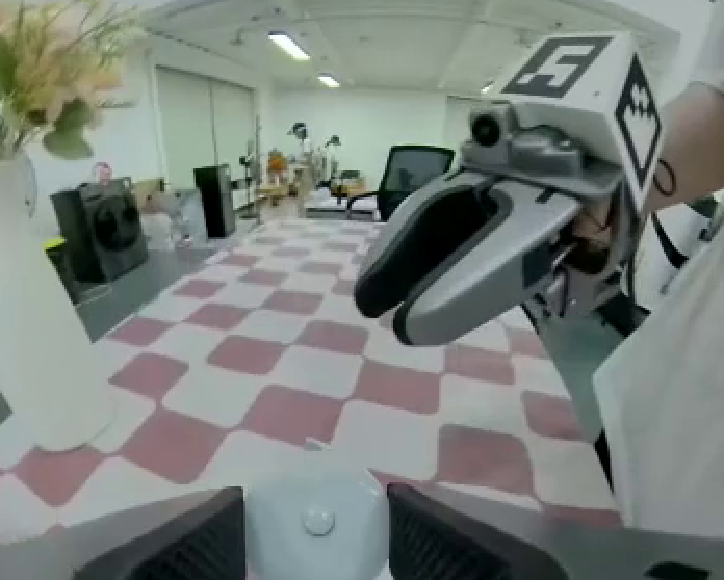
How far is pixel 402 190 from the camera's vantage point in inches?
82.95

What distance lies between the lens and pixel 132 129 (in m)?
2.751

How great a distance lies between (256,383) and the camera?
11.49 inches

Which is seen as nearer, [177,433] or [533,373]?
[177,433]

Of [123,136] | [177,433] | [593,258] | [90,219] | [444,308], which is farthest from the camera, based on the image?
[123,136]

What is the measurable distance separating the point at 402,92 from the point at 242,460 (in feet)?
20.991

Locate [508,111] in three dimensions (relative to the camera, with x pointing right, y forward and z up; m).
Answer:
(0.079, 0.155, 0.095)

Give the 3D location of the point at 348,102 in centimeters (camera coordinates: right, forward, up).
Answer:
(-16.6, 541.6, 341.3)

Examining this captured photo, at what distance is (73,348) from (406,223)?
0.271 meters

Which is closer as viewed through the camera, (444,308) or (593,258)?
(444,308)

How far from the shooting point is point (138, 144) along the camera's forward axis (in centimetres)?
286.6

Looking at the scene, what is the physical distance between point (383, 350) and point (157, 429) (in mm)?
250

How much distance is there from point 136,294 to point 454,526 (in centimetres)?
255.5

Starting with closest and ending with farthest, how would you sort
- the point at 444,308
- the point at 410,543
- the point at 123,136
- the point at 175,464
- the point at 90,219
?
the point at 410,543, the point at 444,308, the point at 175,464, the point at 90,219, the point at 123,136

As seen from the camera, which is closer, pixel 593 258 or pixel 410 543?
pixel 410 543

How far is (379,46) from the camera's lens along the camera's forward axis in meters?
4.058

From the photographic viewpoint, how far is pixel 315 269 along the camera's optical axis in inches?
22.10

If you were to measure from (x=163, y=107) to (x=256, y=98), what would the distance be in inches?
89.02

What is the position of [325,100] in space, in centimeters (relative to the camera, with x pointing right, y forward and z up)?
(-57.3, 539.3, 347.5)

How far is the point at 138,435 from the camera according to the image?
0.700 feet

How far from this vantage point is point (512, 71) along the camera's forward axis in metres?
0.167

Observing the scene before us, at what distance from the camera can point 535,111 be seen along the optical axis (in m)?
0.147

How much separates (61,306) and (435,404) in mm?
339
